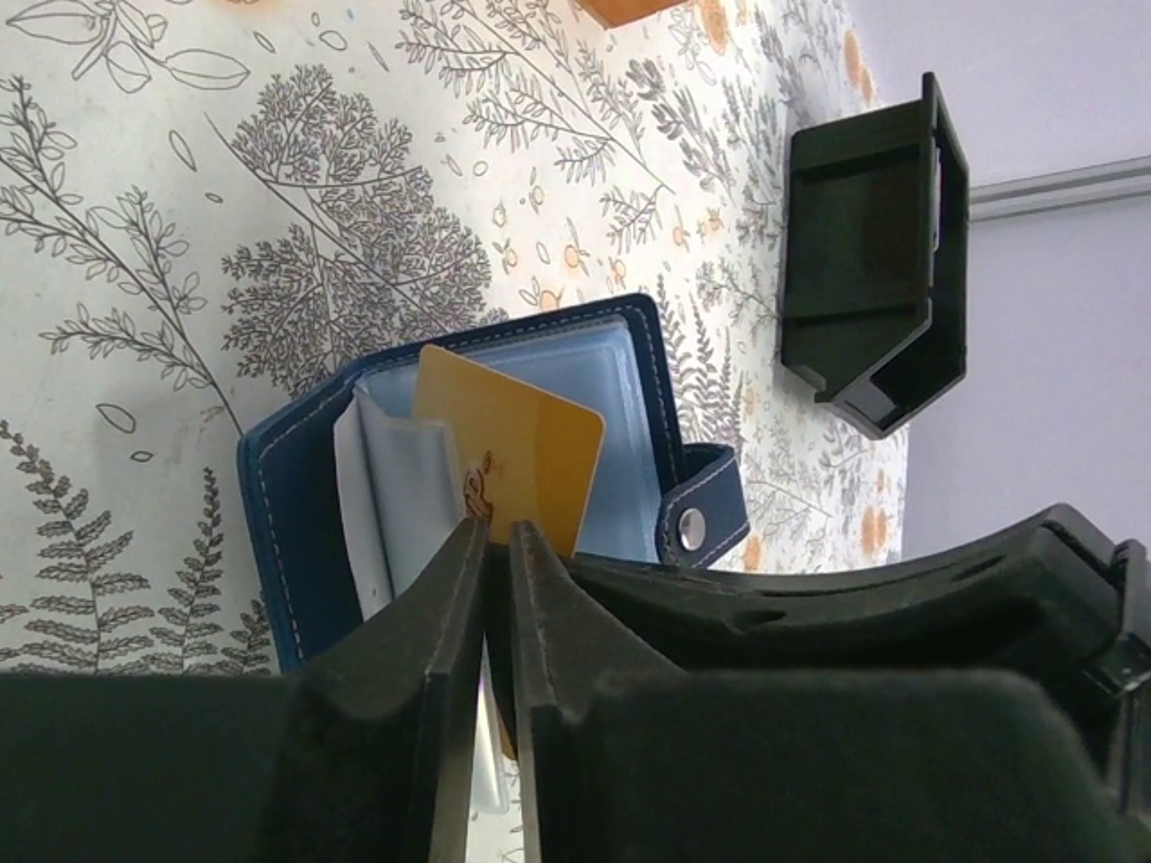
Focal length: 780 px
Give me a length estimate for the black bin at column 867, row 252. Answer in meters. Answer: roughly 0.191 meters
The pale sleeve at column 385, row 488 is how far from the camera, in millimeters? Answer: roughly 172 millimeters
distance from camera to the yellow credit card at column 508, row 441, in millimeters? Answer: roughly 158 millimeters
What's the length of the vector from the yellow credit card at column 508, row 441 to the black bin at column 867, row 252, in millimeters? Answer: roughly 345 millimeters
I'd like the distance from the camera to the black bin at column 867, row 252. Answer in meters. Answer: roughly 0.422 meters
